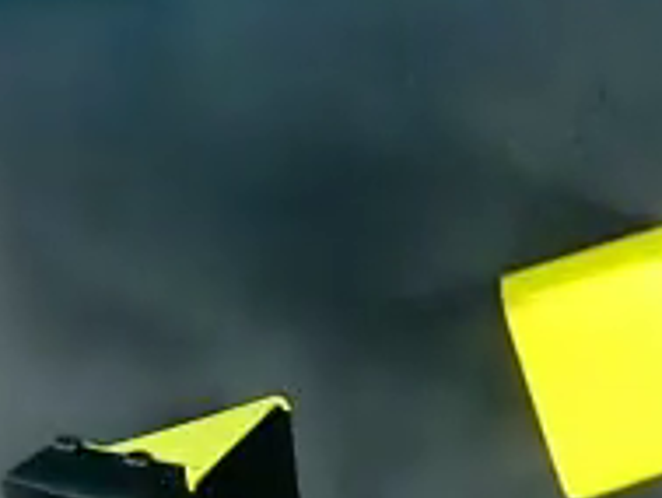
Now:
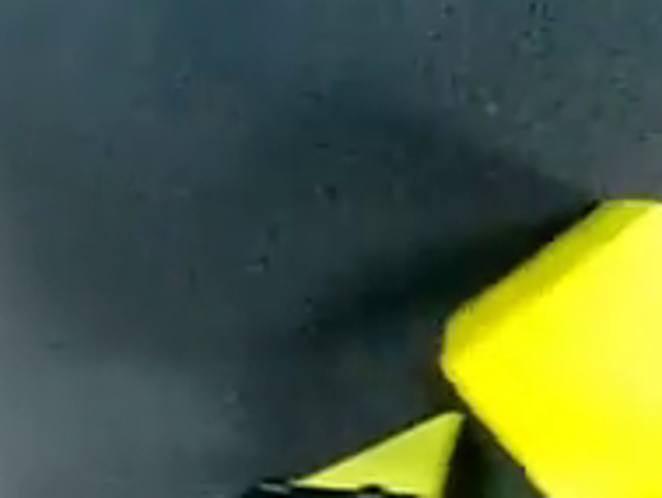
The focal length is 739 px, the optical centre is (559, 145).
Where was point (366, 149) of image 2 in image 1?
[294, 174]
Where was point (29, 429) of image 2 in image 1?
[38, 419]
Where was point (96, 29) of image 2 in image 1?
[73, 84]
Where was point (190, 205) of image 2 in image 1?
[157, 227]
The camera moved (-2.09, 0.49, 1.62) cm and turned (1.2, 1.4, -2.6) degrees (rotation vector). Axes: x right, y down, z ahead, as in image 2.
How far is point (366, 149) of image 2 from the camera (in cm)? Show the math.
In image 1: (294, 174)
Lens distortion: too large to triangulate
Depth by eye ~ 10.4 cm
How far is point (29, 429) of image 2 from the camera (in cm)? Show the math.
In image 1: (38, 419)
Lens distortion: too large to triangulate
Depth by eye ~ 9.3 cm
